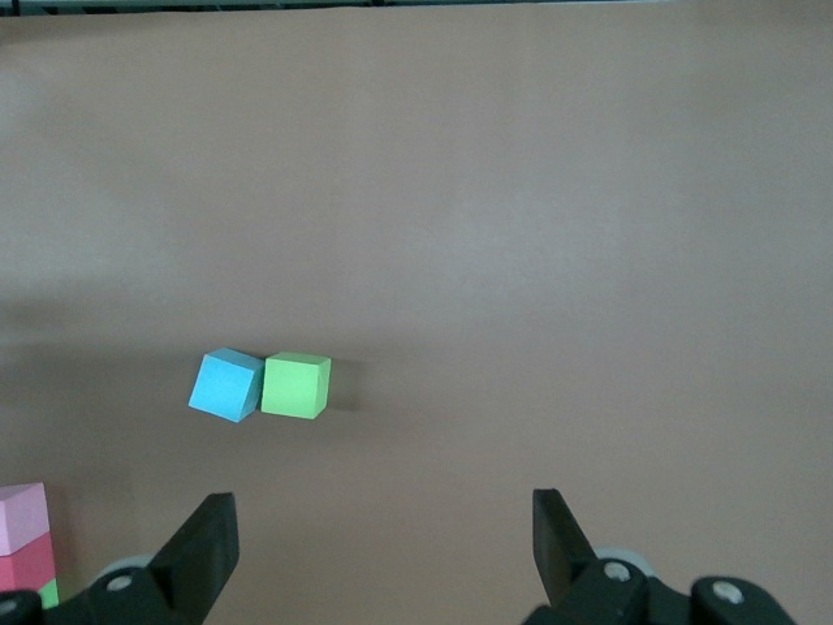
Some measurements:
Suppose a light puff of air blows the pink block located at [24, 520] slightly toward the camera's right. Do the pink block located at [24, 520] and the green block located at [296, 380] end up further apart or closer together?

closer together

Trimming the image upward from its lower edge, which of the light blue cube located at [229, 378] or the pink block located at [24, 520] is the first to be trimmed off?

the pink block

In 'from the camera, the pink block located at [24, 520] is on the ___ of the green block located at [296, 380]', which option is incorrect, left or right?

right

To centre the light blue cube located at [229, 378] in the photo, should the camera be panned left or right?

left

